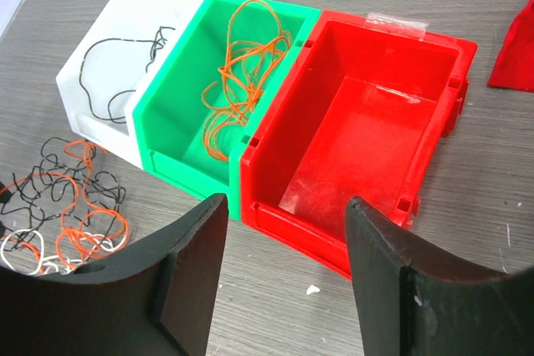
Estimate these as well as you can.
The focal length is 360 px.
[request] With 400 mm more along my pointing direction, would I still be short of the white bin seen at x=104, y=131? Reply YES or NO.
[reply] NO
[request] What distance along the pointing axis separates the jaws from the red bin seen at x=383, y=29? A rough figure will do.
[reply] ~163 mm
[request] Left or right: where is the red bin seen at x=383, y=29 relative to the jaws?
[reply] Right
[request] What is the current distance between the fingertips and the green bin seen at x=183, y=167? A rough figure will do.
[reply] ~193 mm
[request] Lateral shift needed to align the end effector with the white bin seen at x=104, y=131? A rough figure will do.
[reply] 188 mm left
